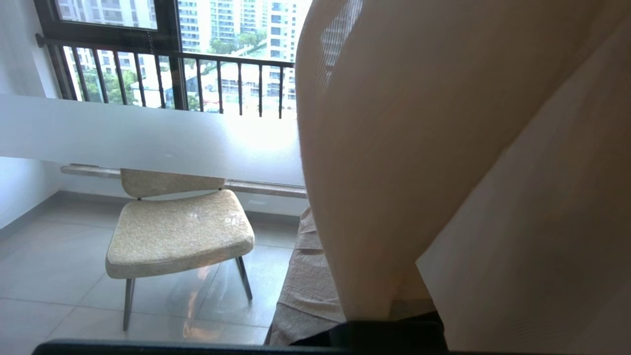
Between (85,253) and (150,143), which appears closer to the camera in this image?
(150,143)

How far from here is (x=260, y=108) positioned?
2.02 meters

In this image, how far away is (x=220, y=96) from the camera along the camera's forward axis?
2.00m

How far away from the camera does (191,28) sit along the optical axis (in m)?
1.87

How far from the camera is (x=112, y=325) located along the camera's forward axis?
1.50 meters

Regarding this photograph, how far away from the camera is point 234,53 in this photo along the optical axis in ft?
6.30

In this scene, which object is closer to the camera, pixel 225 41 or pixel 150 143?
pixel 150 143

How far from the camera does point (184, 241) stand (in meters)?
1.44

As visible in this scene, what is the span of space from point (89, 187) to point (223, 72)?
129.9cm

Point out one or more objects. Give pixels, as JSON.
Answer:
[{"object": "curtains", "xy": [443, 162]}]

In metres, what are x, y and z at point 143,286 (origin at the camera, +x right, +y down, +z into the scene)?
(-0.919, 0.549, 1.683)

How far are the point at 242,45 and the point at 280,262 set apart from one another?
1.31 metres

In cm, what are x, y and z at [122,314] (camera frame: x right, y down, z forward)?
(-94.7, 64.2, 155.0)

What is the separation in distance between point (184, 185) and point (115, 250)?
52.1 centimetres

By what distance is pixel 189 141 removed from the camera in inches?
14.02

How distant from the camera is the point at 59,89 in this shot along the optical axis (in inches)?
78.71

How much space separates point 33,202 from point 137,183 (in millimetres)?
976
